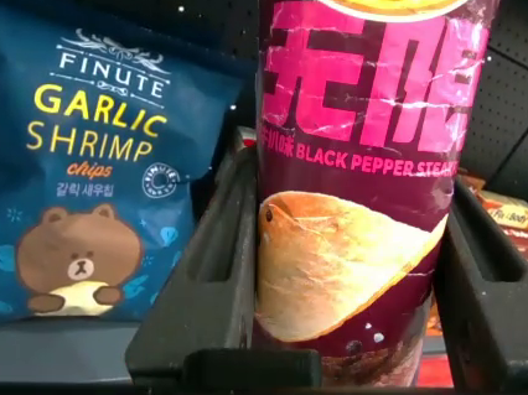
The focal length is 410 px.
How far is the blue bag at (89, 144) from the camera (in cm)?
30.2
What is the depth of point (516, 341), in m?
0.070
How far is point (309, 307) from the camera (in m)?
0.092
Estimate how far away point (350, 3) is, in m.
0.074
